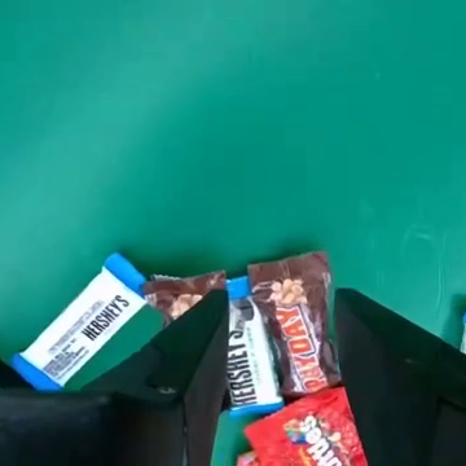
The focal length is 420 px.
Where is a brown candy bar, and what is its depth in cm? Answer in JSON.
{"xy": [291, 280], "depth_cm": 22.3}
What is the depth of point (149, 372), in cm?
6.4
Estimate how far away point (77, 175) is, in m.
0.216
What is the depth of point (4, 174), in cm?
21.3
